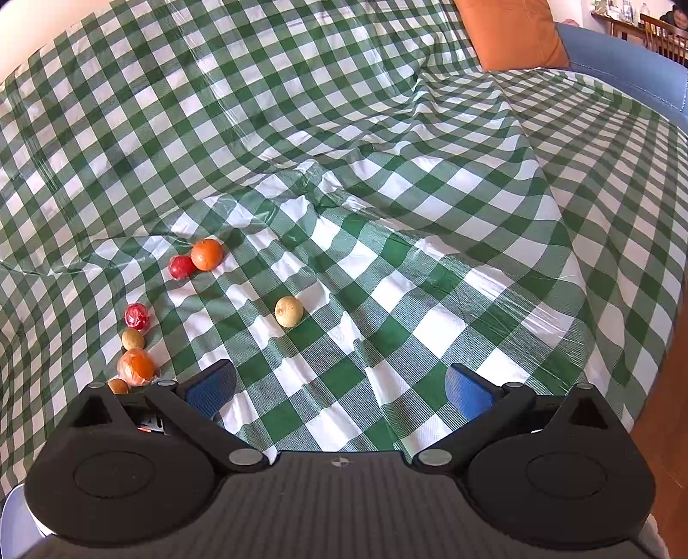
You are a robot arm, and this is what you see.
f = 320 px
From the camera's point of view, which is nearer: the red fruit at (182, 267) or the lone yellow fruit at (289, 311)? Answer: lone yellow fruit
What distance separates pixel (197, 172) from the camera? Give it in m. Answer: 0.457
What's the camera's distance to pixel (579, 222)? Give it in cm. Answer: 25.5
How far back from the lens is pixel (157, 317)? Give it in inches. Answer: 12.6
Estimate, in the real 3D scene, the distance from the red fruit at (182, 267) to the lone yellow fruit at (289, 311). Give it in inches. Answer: 6.5
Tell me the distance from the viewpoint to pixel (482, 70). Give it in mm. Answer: 649
